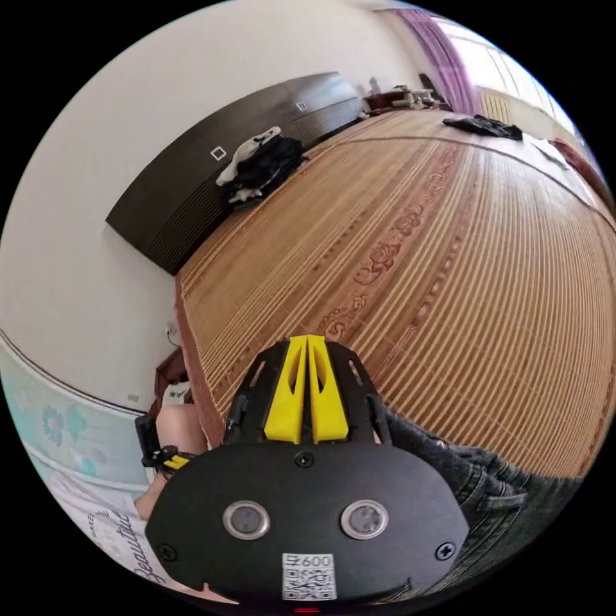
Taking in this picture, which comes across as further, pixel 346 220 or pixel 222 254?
pixel 222 254

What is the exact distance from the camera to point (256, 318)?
1.358 ft

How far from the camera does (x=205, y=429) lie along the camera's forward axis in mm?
337

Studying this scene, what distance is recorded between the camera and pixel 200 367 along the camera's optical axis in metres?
0.440

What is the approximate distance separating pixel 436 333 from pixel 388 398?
0.116 meters

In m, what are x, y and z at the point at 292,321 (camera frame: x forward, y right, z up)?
(0.359, -0.033, -0.013)

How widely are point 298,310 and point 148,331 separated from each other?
165.0 centimetres

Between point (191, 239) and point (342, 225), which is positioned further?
point (191, 239)

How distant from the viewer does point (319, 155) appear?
0.761 meters

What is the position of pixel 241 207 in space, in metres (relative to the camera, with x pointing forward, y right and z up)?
(0.938, -0.408, 0.647)

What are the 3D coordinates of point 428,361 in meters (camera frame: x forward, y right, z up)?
(0.213, 0.166, -0.065)

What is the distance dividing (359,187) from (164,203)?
1195mm

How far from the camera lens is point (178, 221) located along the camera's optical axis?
3.041ft

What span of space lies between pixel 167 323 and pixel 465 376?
1862 millimetres

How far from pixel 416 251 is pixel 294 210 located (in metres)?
0.454

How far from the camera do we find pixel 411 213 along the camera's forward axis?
33.5 cm

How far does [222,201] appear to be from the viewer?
1.028 metres

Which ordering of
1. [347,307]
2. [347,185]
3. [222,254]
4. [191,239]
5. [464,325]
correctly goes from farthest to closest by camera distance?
[191,239] > [222,254] > [347,185] > [347,307] > [464,325]

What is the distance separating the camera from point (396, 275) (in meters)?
0.297

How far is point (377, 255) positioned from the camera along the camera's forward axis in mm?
335

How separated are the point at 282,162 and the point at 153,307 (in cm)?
142.8

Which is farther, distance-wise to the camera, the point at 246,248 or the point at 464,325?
the point at 246,248

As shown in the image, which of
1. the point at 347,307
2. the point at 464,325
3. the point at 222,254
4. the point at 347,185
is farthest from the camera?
the point at 222,254
